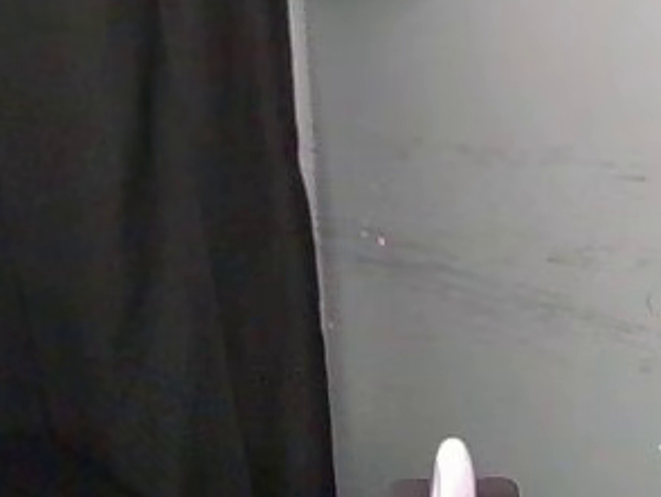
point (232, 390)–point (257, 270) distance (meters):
0.147
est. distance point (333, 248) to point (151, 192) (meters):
0.210
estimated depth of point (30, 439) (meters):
0.950
